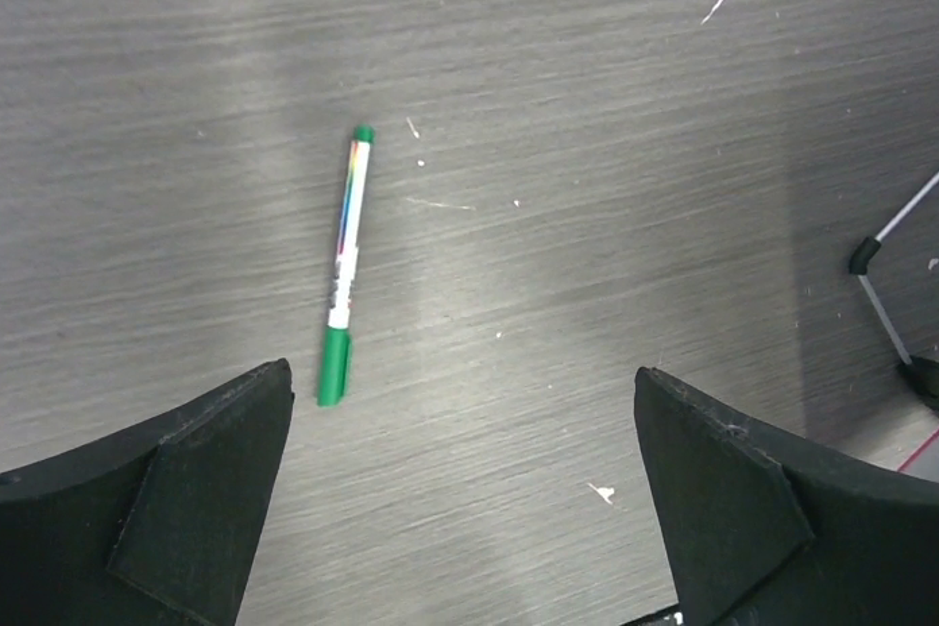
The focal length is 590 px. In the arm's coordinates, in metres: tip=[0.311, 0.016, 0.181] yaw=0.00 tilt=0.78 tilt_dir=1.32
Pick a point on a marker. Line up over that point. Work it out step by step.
Marker: pixel (337, 339)
Going straight down, the gripper lands at: (388, 300)
Error right in the picture ≈ -0.027 m
Error up in the picture ≈ -0.019 m
Picture right, in the arm's axes = (cos(yaw), sin(yaw)) = (cos(0.00), sin(0.00)) = (1.000, 0.000)
Picture up, in the arm's axes = (-sin(yaw), cos(yaw)) = (0.000, 1.000)
Move = error right · picture right + error up · picture up = -0.027 · (1.000, 0.000) + (-0.019) · (0.000, 1.000) = (-0.027, -0.019) m
Target = tip + move = (0.311, 0.016) + (-0.027, -0.019) = (0.284, -0.003) m
Length of the move = √((-0.027)² + (-0.019)²) = 0.033 m
Lined up to begin with (within 0.02 m)? 0.033 ≥ 0.02, so no
